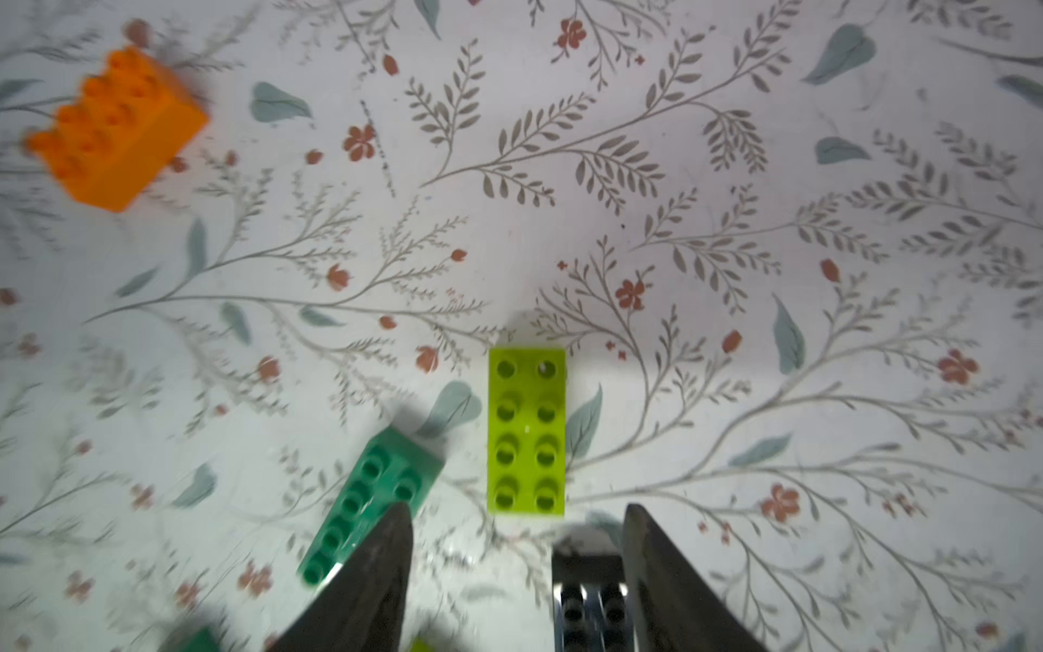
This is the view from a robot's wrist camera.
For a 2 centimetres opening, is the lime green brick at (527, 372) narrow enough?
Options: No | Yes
No
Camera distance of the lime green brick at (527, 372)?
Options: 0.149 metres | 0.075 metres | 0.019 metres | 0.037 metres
0.149 metres
